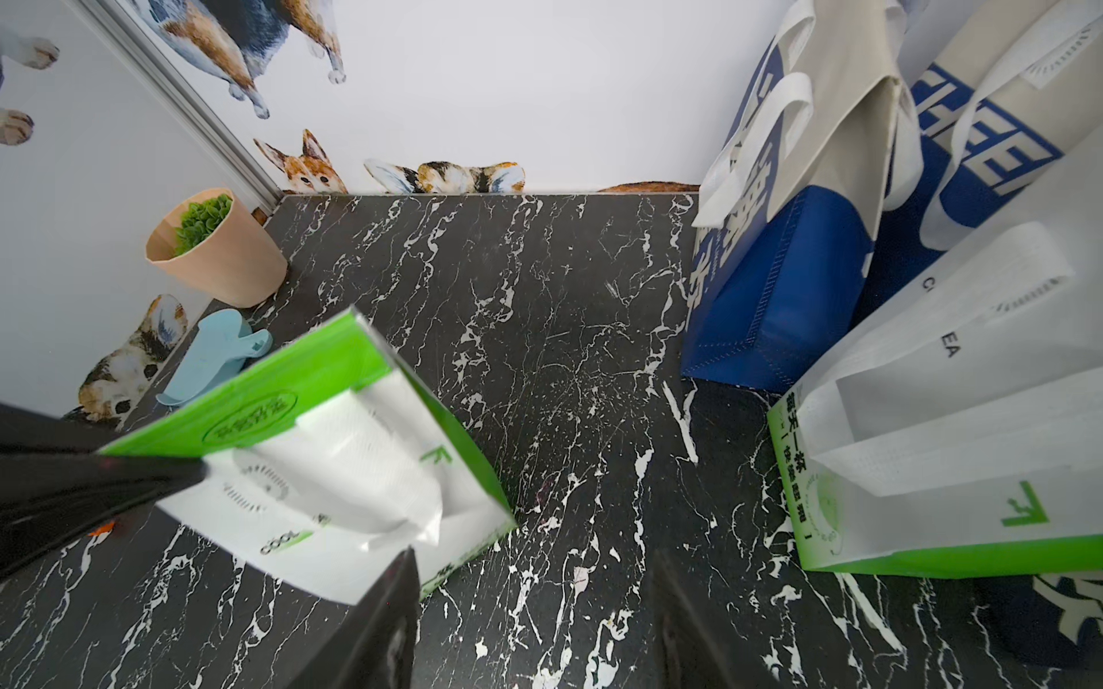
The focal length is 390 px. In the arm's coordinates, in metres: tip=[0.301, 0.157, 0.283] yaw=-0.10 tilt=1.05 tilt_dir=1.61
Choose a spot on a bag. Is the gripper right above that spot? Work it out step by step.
Bag: pixel (936, 432)
Where the gripper would land: (614, 600)
Offset right in the image ≈ 0.153 m
Offset up in the image ≈ 0.052 m
Image right, in the arm's axes = (cos(yaw), sin(yaw)) = (cos(-0.10), sin(-0.10)) = (0.995, -0.100)
Image up, in the arm's axes = (-sin(yaw), cos(yaw)) = (0.100, 0.995)
Move = offset right × image right + offset up × image up = 0.153 × (0.995, -0.100) + 0.052 × (0.100, 0.995) = (0.157, 0.036) m
Goal = tip + move = (0.301, 0.157) + (0.157, 0.036) = (0.458, 0.193) m
Length of the move = √(0.157² + 0.036²) = 0.161 m
Lined up (within 0.02 m)? 0.161 ≥ 0.02, so no
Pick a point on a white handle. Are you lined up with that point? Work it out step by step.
White handle: pixel (790, 96)
Where the gripper would land: (614, 600)
Offset right in the image ≈ 0.134 m
Offset up in the image ≈ 0.216 m
Image right, in the arm's axes = (cos(yaw), sin(yaw)) = (cos(-0.10), sin(-0.10)) = (0.995, -0.100)
Image up, in the arm's axes = (-sin(yaw), cos(yaw)) = (0.100, 0.995)
Move = offset right × image right + offset up × image up = 0.134 × (0.995, -0.100) + 0.216 × (0.100, 0.995) = (0.155, 0.202) m
Goal = tip + move = (0.301, 0.157) + (0.155, 0.202) = (0.456, 0.359) m
Length of the move = √(0.155² + 0.202²) = 0.255 m
Lined up (within 0.02 m)? 0.255 ≥ 0.02, so no
